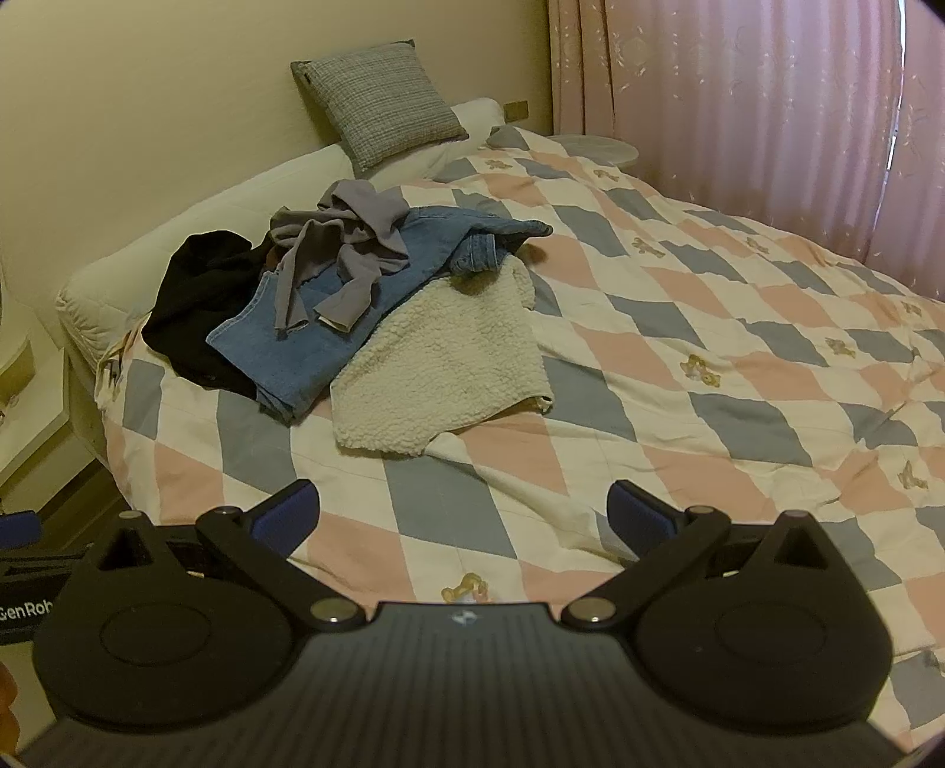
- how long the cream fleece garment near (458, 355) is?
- approximately 30.0 cm
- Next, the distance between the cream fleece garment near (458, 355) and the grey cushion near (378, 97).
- approximately 86.6 cm
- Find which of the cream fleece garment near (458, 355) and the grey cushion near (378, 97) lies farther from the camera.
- the grey cushion
